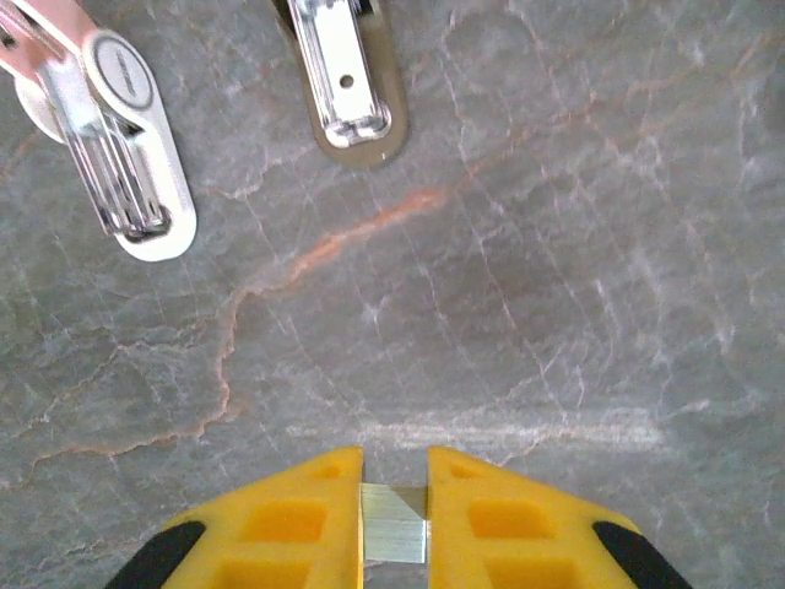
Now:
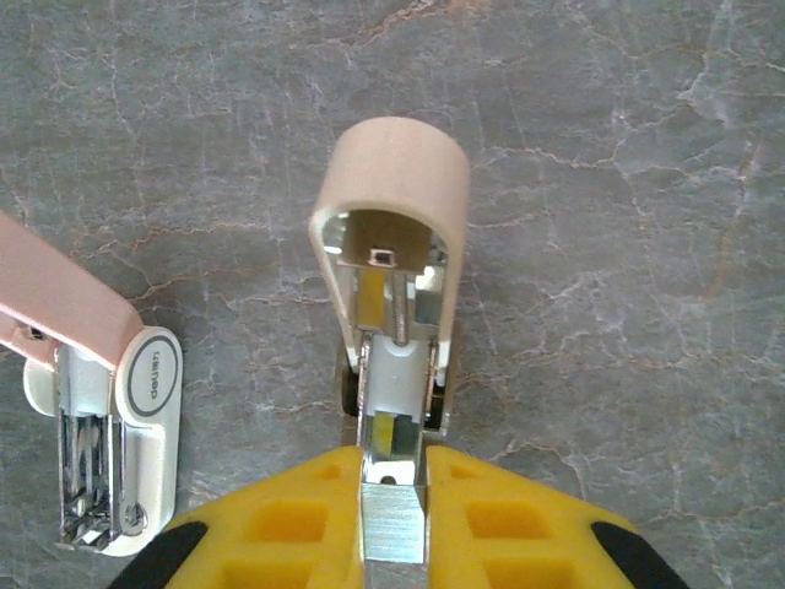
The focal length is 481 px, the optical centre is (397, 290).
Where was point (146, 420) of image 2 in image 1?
[135, 112]
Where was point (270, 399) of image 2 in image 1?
[236, 80]
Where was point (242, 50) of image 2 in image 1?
out of view
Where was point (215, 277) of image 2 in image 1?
out of view
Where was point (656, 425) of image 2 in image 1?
out of view
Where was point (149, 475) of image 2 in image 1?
[159, 176]
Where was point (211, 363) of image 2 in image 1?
[178, 73]
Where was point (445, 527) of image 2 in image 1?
on the gripper
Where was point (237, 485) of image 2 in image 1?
[237, 169]
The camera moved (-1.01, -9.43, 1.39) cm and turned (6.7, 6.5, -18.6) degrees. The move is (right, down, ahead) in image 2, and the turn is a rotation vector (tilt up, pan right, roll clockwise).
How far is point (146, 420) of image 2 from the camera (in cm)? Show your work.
In image 1: (135, 112)
Lens distortion: small
Without the rotation = (135, 112) rotated by (-6.7, -6.5, 18.6) degrees = (140, 81)
Disparity in y = 81 - 420 = -339 px
Pixels from centre = 81 - 290 = -209 px
Depth = (focal length · move down - pixels from centre · move ahead) / disparity = (481 · (-9.43) - (-209) · 1.39) / (-339) = (-4535.83 - (-290.51)) / (-339) = -4245.32 / (-339) = 12.5 cm
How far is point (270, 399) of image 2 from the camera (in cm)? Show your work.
In image 1: (236, 80)
Lens distortion: small
Without the rotation = (236, 80) rotated by (-6.7, -6.5, 18.6) degrees = (250, 89)
Disparity in y = 89 - 399 = -310 px
Pixels from centre = 89 - 290 = -201 px
Depth = (focal length · move down - pixels from centre · move ahead) / disparity = (481 · (-9.43) - (-201) · 1.39) / (-310) = (-4535.83 - (-279.39)) / (-310) = -4256.44 / (-310) = 13.7 cm
